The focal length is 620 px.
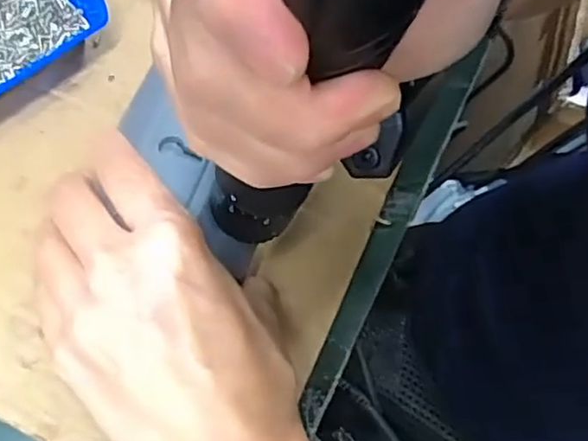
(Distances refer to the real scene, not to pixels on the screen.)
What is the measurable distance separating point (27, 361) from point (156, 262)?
0.407 ft

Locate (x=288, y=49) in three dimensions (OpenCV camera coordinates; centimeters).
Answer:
(-0.2, -3.3, 12.1)

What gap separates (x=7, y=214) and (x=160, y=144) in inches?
4.38

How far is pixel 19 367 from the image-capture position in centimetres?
27.4

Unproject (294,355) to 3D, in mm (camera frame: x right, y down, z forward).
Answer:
(-2, 65, 303)

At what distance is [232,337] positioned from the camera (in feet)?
0.676

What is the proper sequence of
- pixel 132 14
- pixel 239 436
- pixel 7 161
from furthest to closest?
pixel 132 14 → pixel 7 161 → pixel 239 436

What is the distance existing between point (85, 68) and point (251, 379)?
23.2 centimetres

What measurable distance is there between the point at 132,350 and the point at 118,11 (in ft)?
0.827

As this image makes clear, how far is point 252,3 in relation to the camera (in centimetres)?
11.7

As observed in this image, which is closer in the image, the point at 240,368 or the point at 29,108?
the point at 240,368

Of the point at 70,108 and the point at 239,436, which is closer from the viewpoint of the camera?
the point at 239,436

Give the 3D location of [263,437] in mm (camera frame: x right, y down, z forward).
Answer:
(-11, 68, 197)

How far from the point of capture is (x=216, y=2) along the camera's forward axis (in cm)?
11.8

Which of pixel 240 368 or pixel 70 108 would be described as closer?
pixel 240 368

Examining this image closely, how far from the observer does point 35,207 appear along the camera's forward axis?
30.2 centimetres

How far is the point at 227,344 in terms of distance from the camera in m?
0.205

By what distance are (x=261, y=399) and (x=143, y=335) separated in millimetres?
44

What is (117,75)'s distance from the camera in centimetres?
34.8

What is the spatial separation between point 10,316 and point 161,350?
12.6cm

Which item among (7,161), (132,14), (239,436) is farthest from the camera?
(132,14)

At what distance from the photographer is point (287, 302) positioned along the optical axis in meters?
0.306

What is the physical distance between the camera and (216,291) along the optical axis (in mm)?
207
